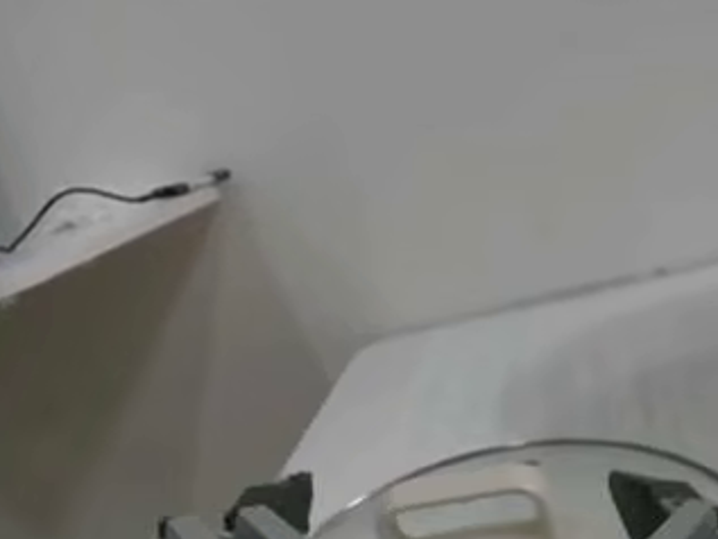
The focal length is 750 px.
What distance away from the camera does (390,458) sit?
545mm

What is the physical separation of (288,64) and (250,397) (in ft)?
1.21

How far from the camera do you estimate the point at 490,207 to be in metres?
0.75

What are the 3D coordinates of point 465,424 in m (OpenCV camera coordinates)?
(0.081, 0.117, 0.557)

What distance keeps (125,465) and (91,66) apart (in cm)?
46.4

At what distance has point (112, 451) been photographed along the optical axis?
924mm

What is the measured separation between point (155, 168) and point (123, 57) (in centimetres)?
11.3

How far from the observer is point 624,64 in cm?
68.6

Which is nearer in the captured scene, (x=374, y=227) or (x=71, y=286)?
(x=374, y=227)

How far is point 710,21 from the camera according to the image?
0.66m

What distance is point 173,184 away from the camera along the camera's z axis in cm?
81.3

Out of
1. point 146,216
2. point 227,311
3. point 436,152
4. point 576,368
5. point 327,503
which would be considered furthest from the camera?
point 227,311

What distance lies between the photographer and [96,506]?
37.50 inches

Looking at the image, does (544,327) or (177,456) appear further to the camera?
(177,456)

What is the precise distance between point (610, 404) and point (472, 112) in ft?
1.10

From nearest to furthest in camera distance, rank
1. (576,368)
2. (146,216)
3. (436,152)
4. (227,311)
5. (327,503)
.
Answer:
(327,503) → (576,368) → (146,216) → (436,152) → (227,311)

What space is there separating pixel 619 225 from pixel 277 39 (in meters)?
0.38

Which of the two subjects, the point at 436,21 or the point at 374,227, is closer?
the point at 436,21

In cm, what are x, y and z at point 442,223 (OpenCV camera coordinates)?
(8.7, -4.7, 76.5)

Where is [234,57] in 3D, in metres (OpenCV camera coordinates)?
(-0.121, -0.208, 0.763)

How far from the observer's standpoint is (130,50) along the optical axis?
784mm

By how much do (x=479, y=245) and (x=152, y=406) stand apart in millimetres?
431

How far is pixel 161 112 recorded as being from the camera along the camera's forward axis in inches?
31.28
